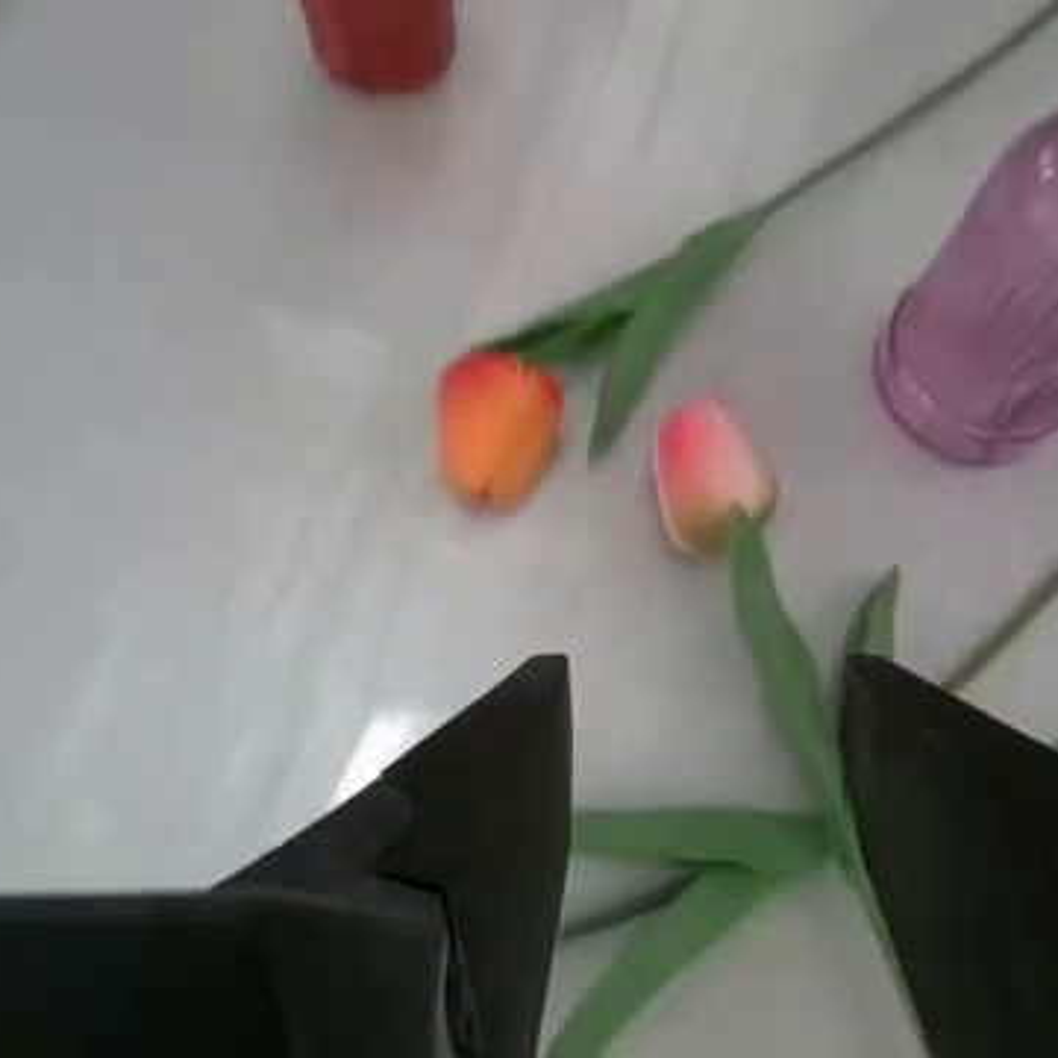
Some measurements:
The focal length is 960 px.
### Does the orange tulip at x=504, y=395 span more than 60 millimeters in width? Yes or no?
No

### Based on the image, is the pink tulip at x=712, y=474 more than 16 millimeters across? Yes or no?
Yes

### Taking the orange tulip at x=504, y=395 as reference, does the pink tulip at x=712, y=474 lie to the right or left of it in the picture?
Right

